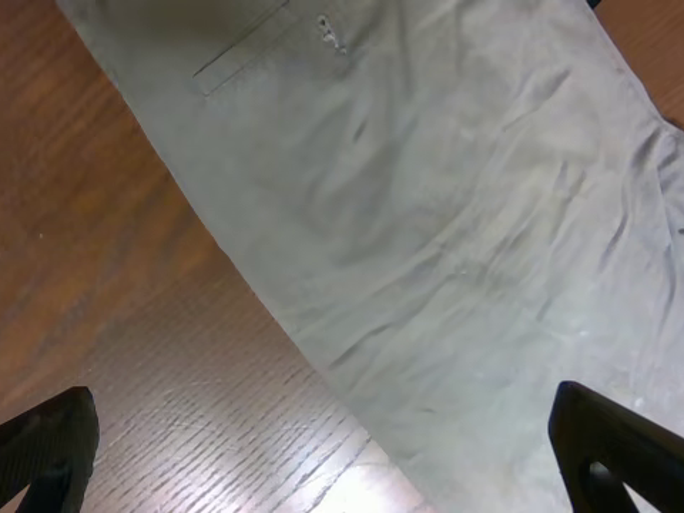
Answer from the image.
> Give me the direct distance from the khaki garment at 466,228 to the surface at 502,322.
2.7 inches
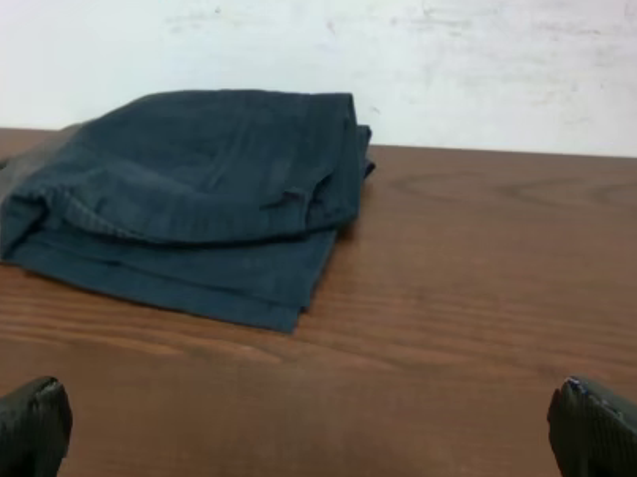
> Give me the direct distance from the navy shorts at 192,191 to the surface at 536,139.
15.9 inches
